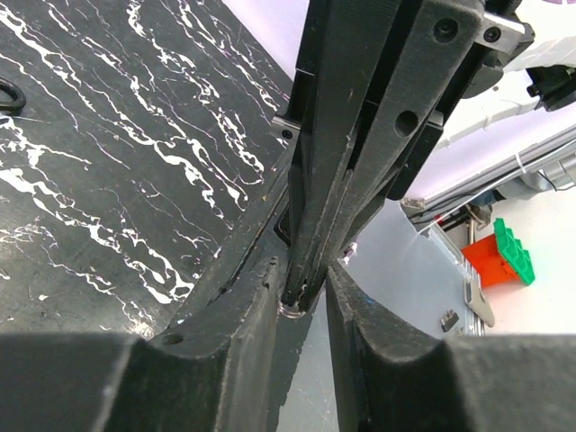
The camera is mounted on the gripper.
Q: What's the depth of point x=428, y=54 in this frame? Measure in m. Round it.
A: 0.13 m
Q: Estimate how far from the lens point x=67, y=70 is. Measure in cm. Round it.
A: 42 cm
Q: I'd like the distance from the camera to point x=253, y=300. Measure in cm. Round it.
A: 10 cm
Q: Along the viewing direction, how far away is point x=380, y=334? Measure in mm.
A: 76 mm
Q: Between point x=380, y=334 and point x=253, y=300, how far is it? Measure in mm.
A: 36 mm
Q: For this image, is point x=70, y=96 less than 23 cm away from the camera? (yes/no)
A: no
